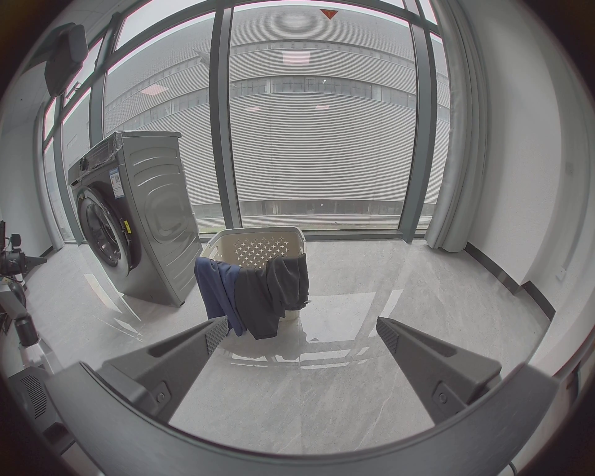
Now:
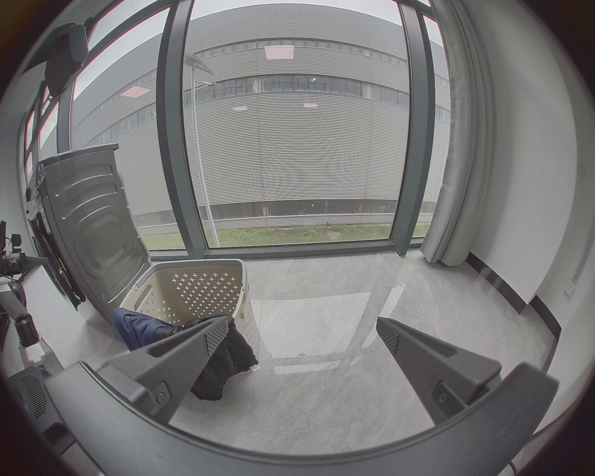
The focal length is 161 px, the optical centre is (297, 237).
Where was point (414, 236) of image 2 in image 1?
[418, 228]
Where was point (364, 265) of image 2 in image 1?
[377, 248]
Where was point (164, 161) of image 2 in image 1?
[214, 154]
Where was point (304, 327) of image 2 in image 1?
[333, 288]
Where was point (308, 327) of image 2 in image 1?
[336, 288]
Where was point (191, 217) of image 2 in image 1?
[233, 203]
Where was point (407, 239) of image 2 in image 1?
[412, 230]
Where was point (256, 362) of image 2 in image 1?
[307, 300]
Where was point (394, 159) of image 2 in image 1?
[401, 161]
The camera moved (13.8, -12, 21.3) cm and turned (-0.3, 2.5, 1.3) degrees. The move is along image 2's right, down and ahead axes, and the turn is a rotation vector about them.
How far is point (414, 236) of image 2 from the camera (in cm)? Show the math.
Match in image 1: (418, 228)
Lens distortion: too large to triangulate
Estimated depth: about 117.5 cm
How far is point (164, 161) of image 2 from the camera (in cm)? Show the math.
Match in image 1: (214, 154)
Lens distortion: too large to triangulate
Estimated depth: about 67.1 cm
